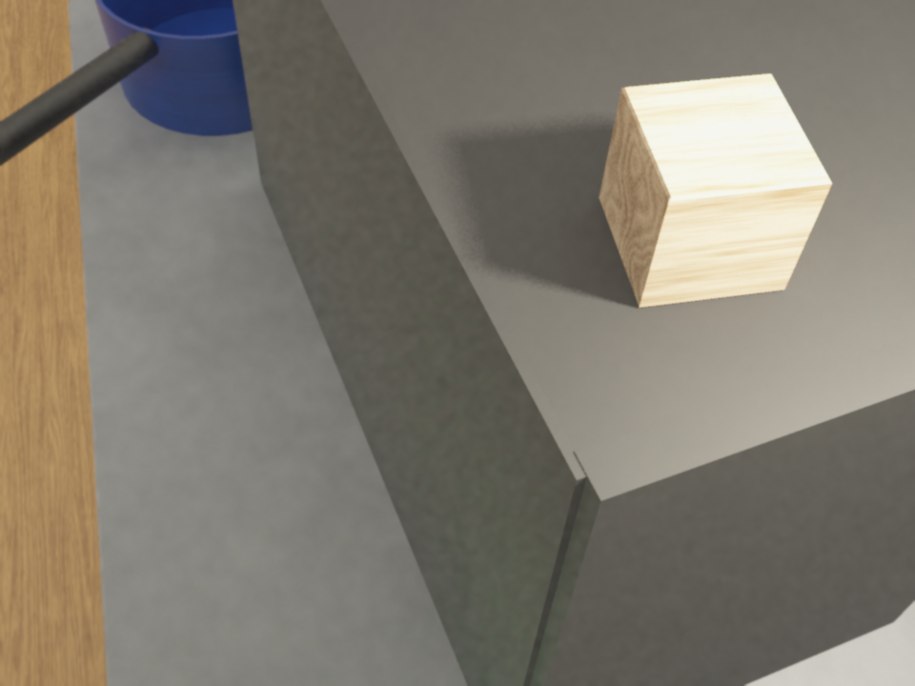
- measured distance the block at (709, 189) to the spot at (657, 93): 0.044 m
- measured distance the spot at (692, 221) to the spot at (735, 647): 0.271 m
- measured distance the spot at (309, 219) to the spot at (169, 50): 0.226 m
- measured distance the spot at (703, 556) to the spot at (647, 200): 0.136 m
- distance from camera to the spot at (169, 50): 0.767 m
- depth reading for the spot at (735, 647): 0.507 m
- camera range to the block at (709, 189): 0.311 m
